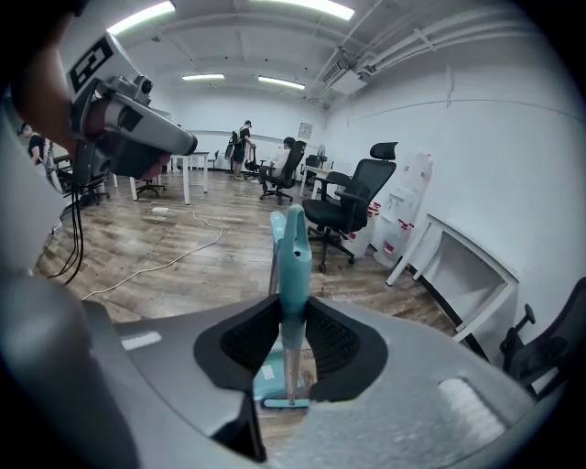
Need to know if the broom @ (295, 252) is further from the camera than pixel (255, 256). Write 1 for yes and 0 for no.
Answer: 0
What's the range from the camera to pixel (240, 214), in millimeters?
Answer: 1797 millimeters
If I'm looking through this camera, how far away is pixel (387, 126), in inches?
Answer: 65.9 inches
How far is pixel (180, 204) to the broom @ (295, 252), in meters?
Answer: 2.361 meters
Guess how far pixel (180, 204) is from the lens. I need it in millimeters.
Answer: 1704 millimeters
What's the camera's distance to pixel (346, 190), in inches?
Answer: 54.2 inches
